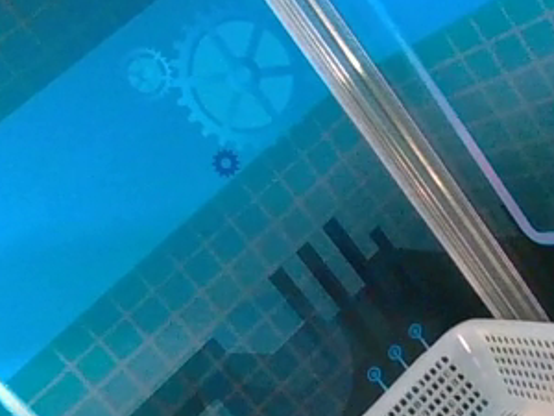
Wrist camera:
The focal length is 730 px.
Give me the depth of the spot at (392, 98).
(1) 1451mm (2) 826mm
(2) 826mm
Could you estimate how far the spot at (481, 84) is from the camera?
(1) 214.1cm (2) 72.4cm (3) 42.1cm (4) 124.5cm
(2) 72.4cm
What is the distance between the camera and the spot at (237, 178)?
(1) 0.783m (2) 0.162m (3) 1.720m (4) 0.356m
(1) 0.783m
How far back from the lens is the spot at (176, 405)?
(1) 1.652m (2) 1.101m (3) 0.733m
(3) 0.733m
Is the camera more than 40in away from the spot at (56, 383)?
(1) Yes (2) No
(2) No
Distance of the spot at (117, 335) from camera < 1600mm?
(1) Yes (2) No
(1) Yes
